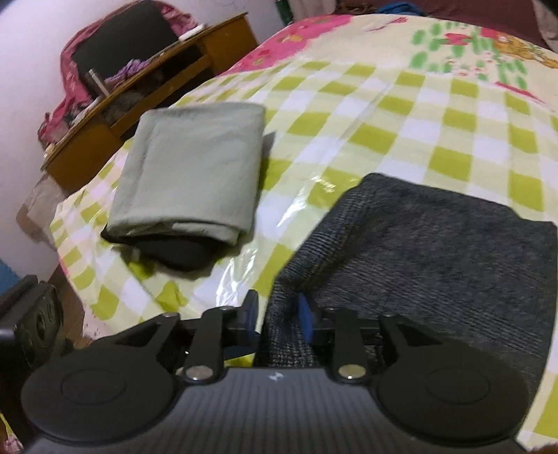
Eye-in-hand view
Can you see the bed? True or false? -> true
